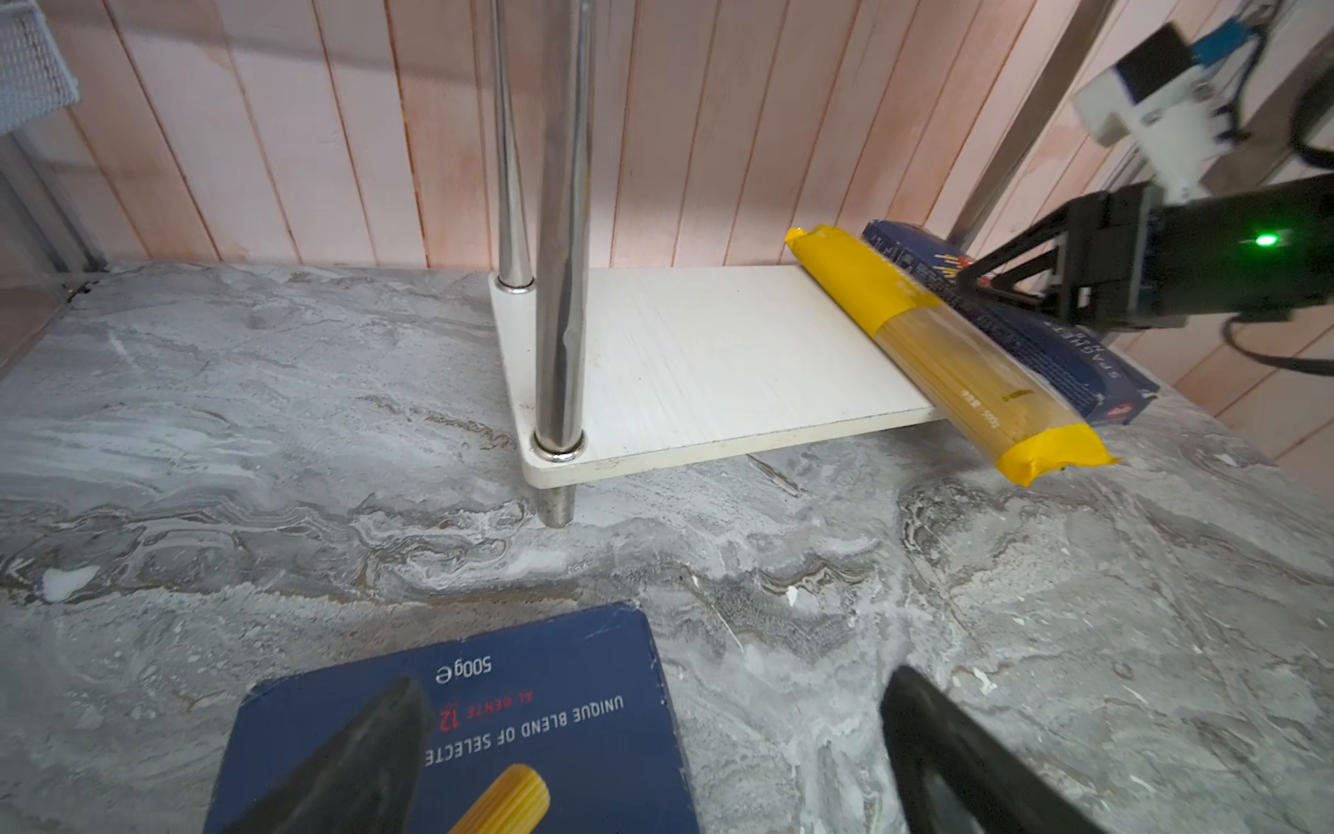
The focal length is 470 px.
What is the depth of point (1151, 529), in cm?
39.3
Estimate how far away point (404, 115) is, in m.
0.423
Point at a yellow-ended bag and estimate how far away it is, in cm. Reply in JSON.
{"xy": [1002, 406], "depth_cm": 31.2}
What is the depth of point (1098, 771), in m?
0.252
